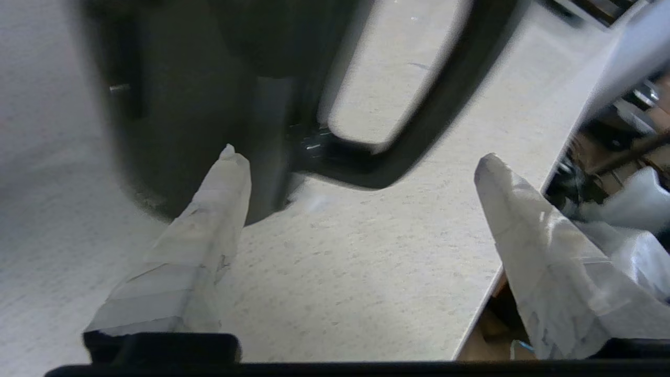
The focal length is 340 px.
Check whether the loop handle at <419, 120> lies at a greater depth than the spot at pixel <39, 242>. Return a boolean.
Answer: false
